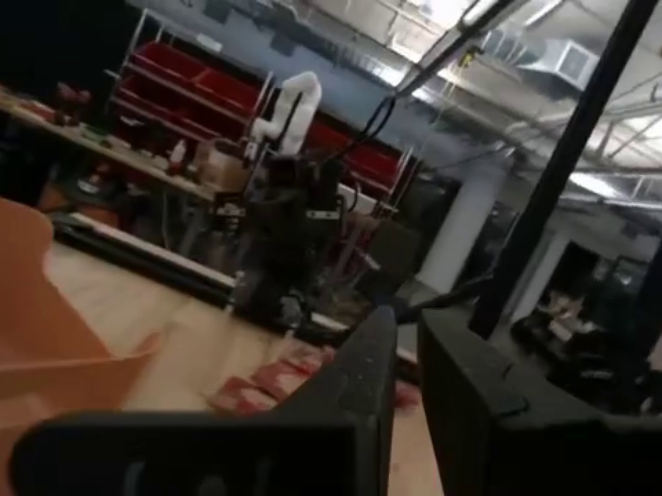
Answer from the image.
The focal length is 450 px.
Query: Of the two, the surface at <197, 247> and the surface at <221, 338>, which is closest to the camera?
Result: Closer: the surface at <221, 338>
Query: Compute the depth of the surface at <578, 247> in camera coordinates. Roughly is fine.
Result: 435 cm from the camera.
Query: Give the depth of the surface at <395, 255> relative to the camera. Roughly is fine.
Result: 367 cm or so.
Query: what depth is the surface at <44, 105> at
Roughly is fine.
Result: The depth is 291 cm.
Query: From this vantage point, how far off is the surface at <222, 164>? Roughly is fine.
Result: It's 294 cm away.
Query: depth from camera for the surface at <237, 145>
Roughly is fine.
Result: Approximately 315 cm.
